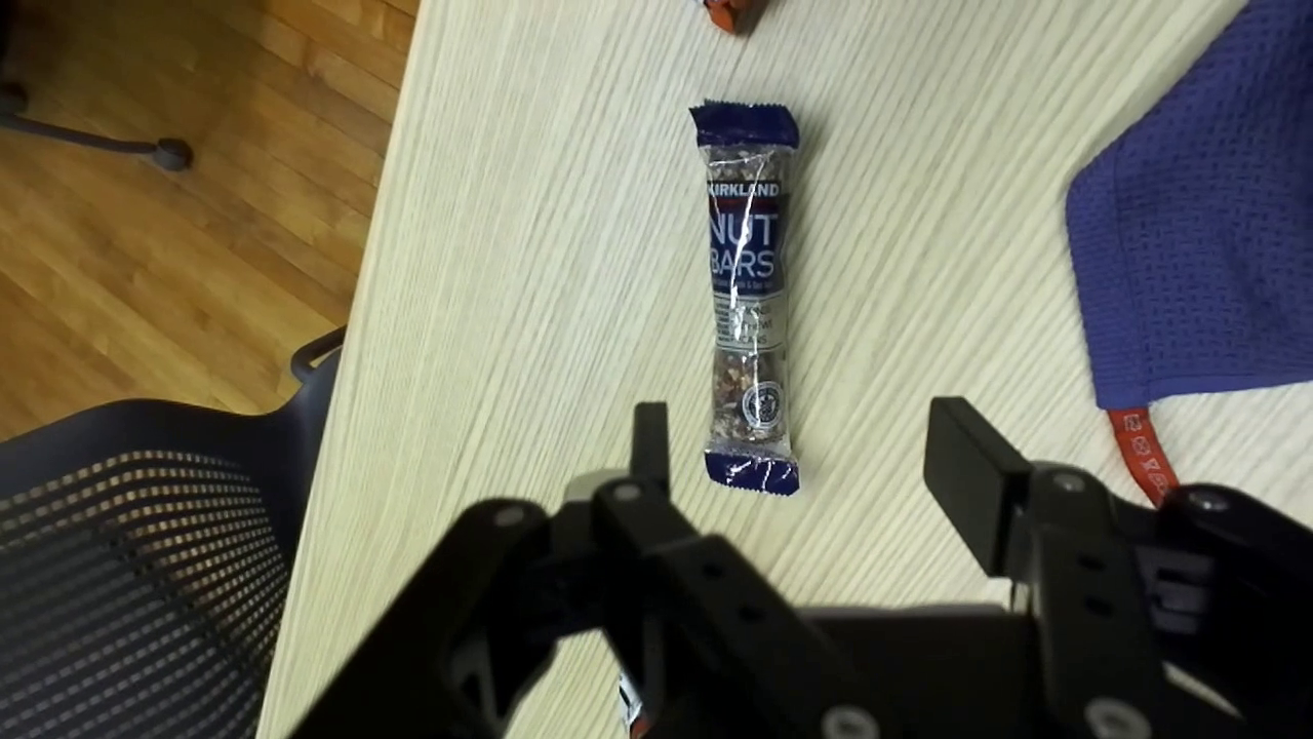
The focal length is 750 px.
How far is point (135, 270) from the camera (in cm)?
161.4
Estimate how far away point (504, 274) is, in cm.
38.2
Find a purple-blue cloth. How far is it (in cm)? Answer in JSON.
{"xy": [1210, 226], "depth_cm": 25.3}
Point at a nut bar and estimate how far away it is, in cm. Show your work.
Pixel: (749, 277)
Endpoints: (743, 104), (760, 492)
Span in the image = √((760 - 743)² + (492 - 104)²) = 388 px
True span ≈ 16.2 cm
Depth = focal length · true span / span in the image = 750 · 16.2 / 388 = 31.3 cm
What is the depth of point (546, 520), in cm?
12.2
